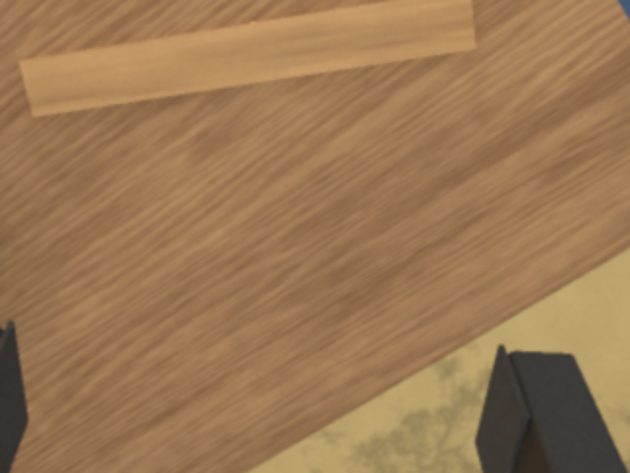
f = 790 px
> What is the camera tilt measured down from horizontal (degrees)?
68
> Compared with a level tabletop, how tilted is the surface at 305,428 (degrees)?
1
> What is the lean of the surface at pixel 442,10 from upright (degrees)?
90
